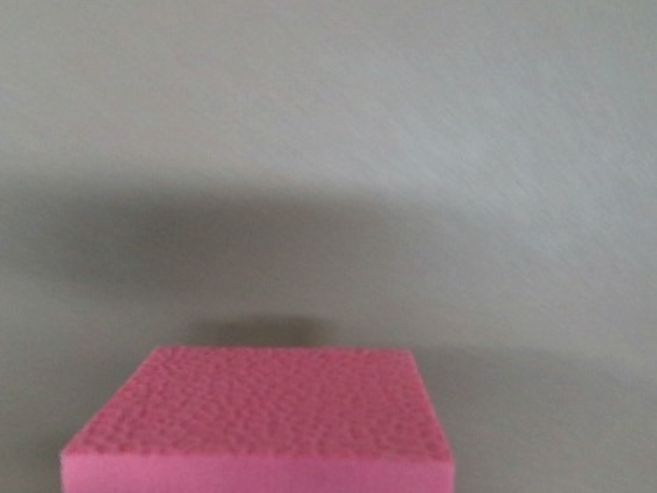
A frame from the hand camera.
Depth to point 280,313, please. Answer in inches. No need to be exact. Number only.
8
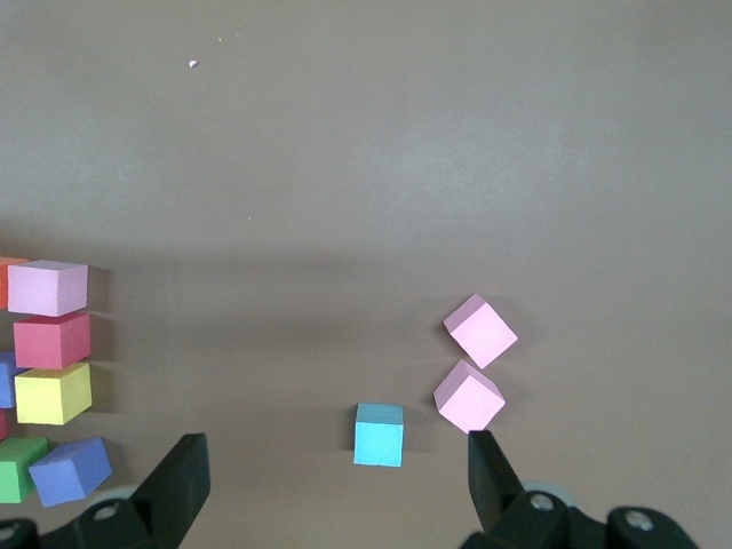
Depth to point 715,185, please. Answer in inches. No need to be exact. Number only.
22
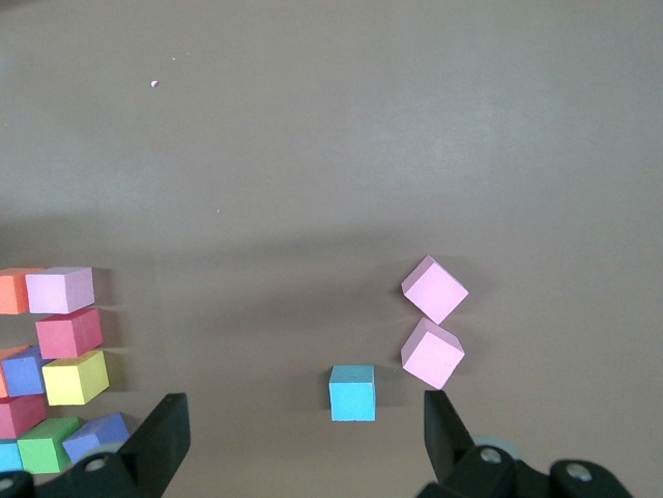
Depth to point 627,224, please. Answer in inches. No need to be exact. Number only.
21
